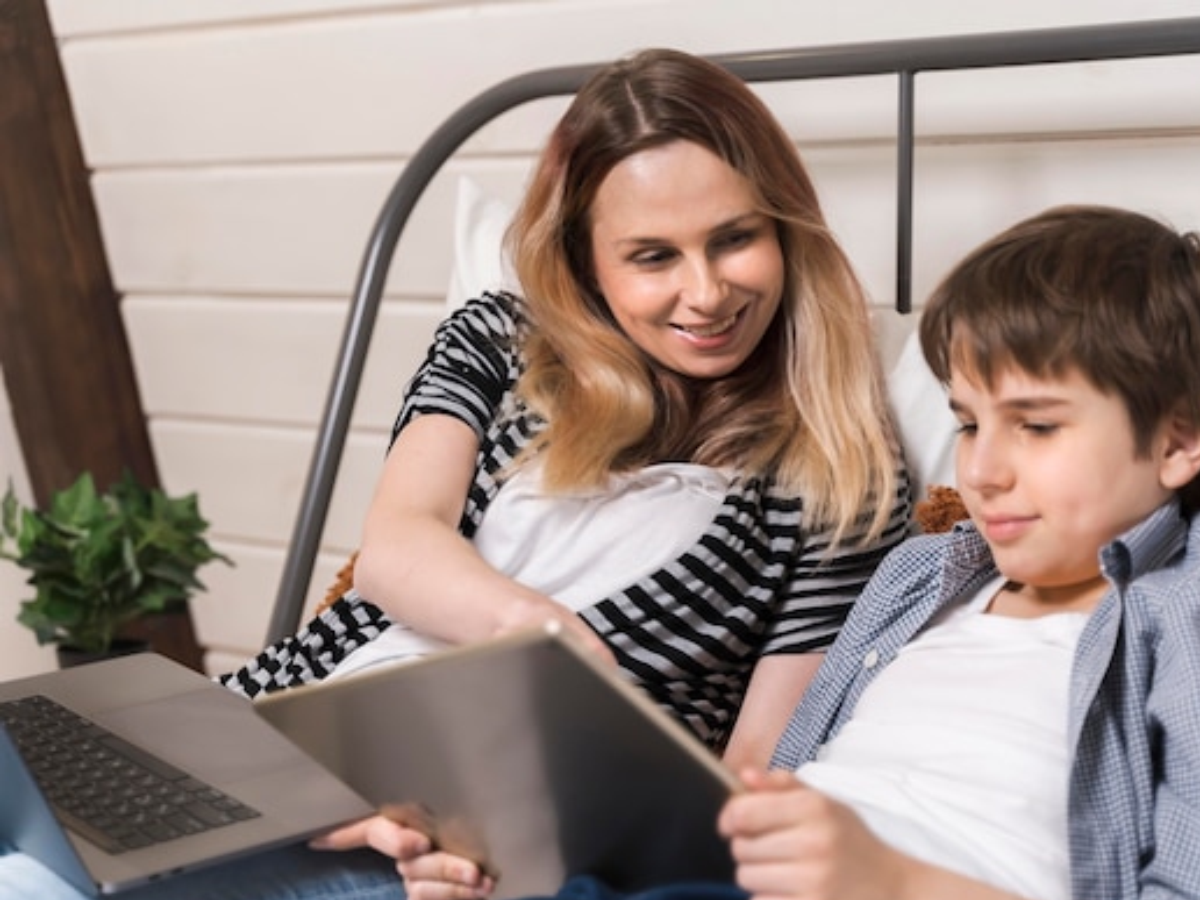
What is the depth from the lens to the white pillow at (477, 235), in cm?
173.9
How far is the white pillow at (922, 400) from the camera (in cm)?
145.8
